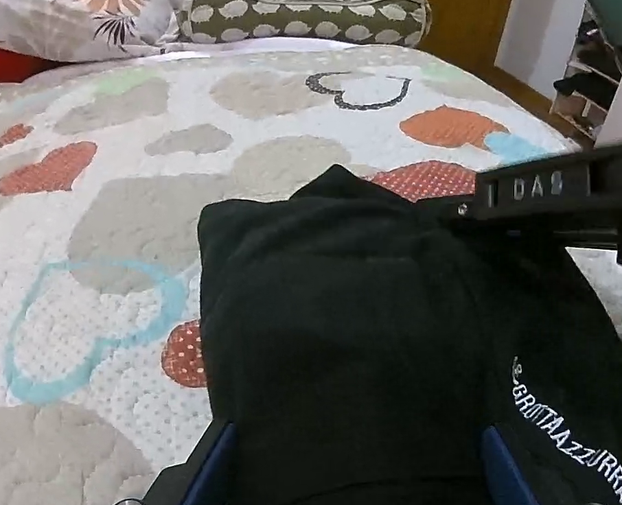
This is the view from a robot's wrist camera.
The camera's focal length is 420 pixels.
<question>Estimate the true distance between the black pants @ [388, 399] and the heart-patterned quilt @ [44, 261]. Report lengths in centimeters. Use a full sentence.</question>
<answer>Measured in 3D, the distance from the black pants @ [388, 399] to the heart-patterned quilt @ [44, 261] is 20.2 centimetres.</answer>
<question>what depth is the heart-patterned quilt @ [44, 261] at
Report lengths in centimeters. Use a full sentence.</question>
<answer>Seen from the camera, the heart-patterned quilt @ [44, 261] lies at a depth of 20.7 centimetres.</answer>
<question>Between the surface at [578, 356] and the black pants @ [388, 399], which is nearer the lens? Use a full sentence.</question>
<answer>Between the black pants @ [388, 399] and the surface at [578, 356], the one closer to the camera is the black pants @ [388, 399].</answer>
